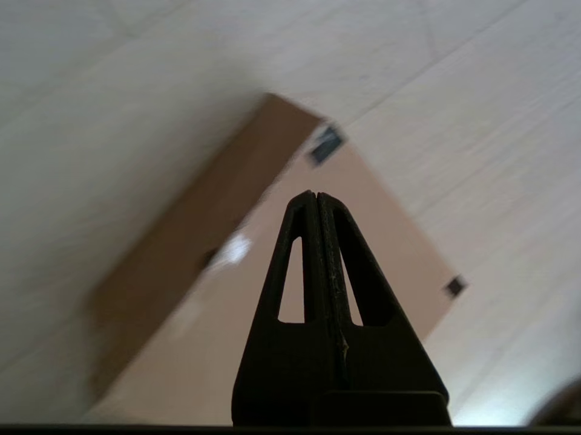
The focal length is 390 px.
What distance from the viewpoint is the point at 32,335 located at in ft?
1.45

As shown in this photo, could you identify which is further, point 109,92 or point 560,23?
point 560,23

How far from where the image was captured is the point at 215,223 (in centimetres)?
34.7

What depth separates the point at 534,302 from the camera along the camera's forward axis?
868 mm

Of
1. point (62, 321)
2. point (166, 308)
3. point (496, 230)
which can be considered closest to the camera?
point (166, 308)

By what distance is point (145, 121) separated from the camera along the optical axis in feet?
1.32

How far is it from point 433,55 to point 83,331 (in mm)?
548

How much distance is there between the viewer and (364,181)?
357 millimetres

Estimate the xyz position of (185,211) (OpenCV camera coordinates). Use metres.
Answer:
(-0.111, -0.006, 0.408)

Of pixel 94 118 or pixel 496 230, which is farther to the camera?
pixel 496 230

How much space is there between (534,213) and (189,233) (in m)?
0.64

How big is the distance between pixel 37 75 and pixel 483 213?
64.5cm

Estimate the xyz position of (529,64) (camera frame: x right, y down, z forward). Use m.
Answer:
(0.341, -0.218, 0.563)

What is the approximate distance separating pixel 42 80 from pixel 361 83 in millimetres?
336

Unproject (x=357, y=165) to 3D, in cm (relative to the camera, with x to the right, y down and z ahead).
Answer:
(5.9, -4.6, 34.6)

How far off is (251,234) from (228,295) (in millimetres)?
60

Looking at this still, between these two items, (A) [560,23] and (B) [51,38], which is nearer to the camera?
(B) [51,38]

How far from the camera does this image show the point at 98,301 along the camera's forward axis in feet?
1.47

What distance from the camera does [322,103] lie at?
18.12 inches

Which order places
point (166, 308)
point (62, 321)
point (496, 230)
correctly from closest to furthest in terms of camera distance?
point (166, 308), point (62, 321), point (496, 230)

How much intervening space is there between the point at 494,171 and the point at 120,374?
0.59m

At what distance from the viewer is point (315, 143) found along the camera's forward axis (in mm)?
316

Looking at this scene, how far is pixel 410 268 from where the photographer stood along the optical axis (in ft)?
1.42
